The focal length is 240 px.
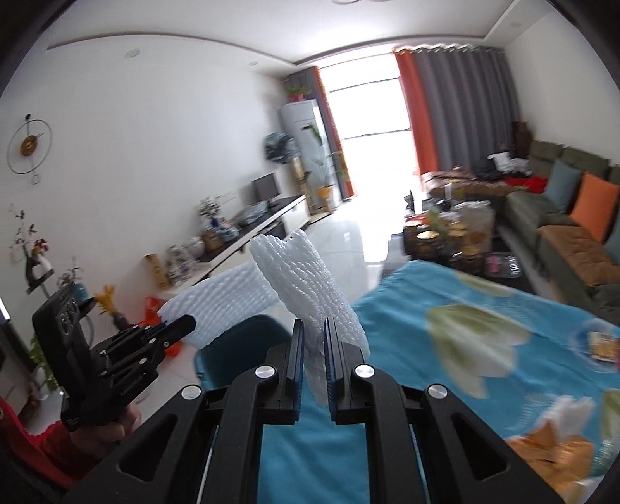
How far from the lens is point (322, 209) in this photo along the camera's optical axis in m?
3.435

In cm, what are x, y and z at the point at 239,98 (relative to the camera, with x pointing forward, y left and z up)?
(234.2, 91.7, 215.6)

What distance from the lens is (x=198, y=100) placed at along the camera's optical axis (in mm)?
1834

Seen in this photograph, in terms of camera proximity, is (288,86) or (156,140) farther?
(288,86)

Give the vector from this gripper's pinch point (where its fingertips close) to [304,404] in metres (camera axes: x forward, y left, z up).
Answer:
(0.109, 0.010, -0.116)

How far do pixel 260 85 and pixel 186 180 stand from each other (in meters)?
2.041

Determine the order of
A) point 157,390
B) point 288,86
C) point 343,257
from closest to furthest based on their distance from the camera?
point 157,390 → point 343,257 → point 288,86

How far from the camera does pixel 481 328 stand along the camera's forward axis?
0.255 m

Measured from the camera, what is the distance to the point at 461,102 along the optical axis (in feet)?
7.358

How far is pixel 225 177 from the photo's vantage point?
7.494ft

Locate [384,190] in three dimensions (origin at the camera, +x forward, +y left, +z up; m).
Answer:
(3.680, -1.213, 1.295)

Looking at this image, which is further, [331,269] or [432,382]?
[331,269]

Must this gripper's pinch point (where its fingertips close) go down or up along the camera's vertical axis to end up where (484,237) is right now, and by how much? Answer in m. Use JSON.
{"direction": "up", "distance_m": 0.177}

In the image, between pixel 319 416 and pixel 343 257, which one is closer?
pixel 319 416

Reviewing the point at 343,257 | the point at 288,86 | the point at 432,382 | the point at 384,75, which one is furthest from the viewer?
the point at 288,86

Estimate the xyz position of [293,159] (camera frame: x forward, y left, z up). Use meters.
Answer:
(3.019, 0.245, 1.492)

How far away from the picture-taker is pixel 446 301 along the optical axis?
0.319 meters

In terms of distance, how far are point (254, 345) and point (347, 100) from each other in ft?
12.767

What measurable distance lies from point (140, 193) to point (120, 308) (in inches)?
35.64

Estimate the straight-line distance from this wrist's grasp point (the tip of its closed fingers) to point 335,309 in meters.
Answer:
0.032

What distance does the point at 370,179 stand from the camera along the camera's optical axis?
3681 mm

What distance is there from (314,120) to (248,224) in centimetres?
192.6

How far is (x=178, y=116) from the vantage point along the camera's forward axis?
1.673 meters

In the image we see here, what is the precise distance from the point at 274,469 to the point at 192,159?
2.395 m

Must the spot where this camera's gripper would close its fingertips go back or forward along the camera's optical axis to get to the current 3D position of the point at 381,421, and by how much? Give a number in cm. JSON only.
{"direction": "back", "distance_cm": 7.4}

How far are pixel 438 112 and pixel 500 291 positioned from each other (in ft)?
11.444

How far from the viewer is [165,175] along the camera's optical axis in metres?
1.656
